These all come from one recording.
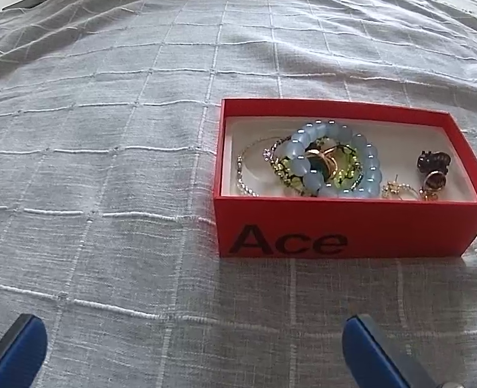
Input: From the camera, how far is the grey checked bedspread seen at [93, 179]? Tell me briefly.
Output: The camera is 26.7 centimeters from the grey checked bedspread seen at [93, 179].
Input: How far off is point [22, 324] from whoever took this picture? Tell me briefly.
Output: Approximately 8.5 centimeters.
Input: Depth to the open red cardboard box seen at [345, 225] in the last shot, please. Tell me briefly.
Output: Roughly 19.4 centimeters from the viewpoint.
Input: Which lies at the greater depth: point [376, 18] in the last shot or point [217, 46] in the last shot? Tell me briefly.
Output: Point [376, 18] in the last shot, it's more distant.
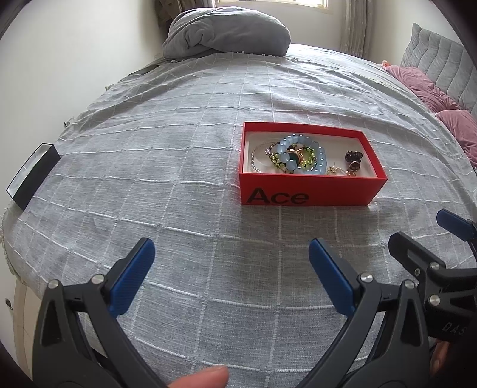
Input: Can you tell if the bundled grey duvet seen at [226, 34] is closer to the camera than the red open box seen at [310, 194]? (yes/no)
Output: no
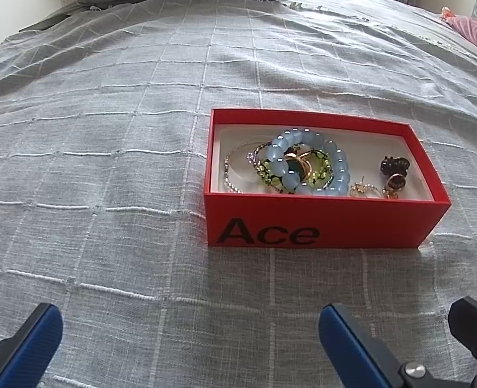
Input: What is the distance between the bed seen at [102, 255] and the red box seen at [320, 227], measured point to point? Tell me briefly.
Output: Just about 15.8 centimeters.
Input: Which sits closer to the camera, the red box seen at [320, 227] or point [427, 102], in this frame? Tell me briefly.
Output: The red box seen at [320, 227] is nearer.
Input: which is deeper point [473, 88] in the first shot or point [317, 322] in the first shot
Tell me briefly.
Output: Point [473, 88] in the first shot, it's more distant.
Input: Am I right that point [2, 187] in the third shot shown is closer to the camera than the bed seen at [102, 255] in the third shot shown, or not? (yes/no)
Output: no
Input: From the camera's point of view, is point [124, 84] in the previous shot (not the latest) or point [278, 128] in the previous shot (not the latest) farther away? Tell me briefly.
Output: Point [124, 84] in the previous shot (not the latest) is the farther one.
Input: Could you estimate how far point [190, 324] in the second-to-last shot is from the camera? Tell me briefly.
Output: Somewhere near 14.1 centimeters.
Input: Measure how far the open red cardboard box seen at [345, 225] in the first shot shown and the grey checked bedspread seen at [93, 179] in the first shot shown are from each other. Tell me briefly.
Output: Approximately 19.3 centimeters.
